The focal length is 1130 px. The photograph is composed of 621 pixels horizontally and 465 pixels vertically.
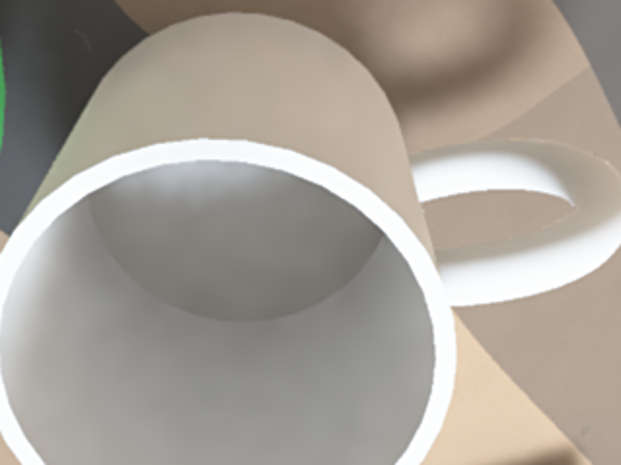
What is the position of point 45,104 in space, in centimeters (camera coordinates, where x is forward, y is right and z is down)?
(24.6, -5.8, -2.8)

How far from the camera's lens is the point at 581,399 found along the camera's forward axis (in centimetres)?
27.7

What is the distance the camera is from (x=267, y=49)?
21.3 centimetres

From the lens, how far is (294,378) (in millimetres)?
235

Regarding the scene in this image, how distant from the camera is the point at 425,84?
24.6 cm

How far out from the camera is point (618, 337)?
0.271 metres

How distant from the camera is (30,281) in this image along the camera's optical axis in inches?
7.70

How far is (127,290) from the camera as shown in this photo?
0.252 meters

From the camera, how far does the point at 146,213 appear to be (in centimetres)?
25.2

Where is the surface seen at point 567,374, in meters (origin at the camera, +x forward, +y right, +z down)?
(0.275, 0.063, 0.035)

